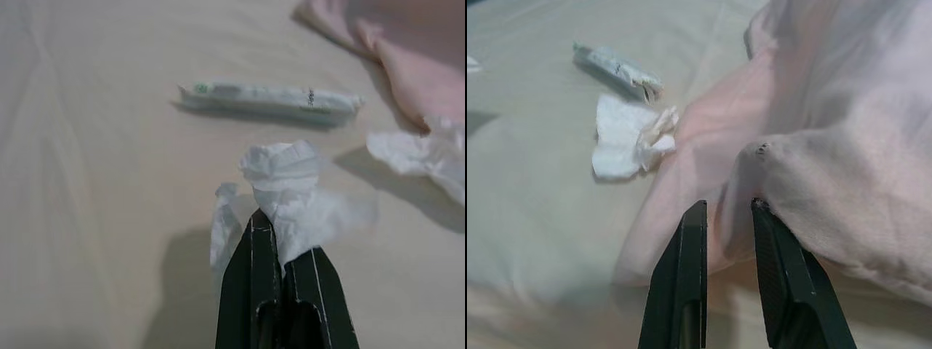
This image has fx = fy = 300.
Determine whether the spot at pixel column 145, row 117 is located at a distance greater than 10 centimetres from the camera. (Y/N) -> Y.
Determine whether the crumpled tissue at column 286, row 183 is located at a distance greater than 15 centimetres from the camera. (Y/N) -> N.
Determine whether the spot at pixel column 154, row 49 is located at a distance greater than 70 centimetres from the camera. (Y/N) -> N.
Determine whether the spot at pixel column 113, row 171 is located at a distance greater than 10 centimetres from the camera. (Y/N) -> Y.
Determine whether the spot at pixel column 153, row 292 is located at a distance greater than 30 centimetres from the camera. (Y/N) -> N.
Determine whether the spot at pixel column 183, row 151 is located at a distance greater than 10 centimetres from the camera. (Y/N) -> Y.
From the camera's point of view, which is nearer: the spot at pixel column 350, row 101 or the spot at pixel column 434, row 192? -> The spot at pixel column 434, row 192.
